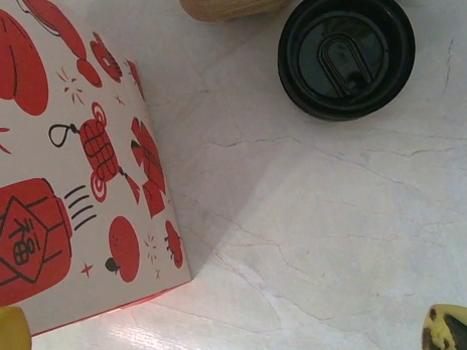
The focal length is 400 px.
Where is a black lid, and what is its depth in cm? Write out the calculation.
Position in the image: (347, 42)
Edges: (279, 52), (414, 52)
Span in pixels = 414 - 279 = 135 px
Real span ~ 9.0 cm
Distance = focal length * real span / span in pixels = 400 * 9.0 / 135 = 26.7 cm
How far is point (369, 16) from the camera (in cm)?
27.6
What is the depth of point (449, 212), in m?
0.275
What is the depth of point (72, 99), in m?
0.214
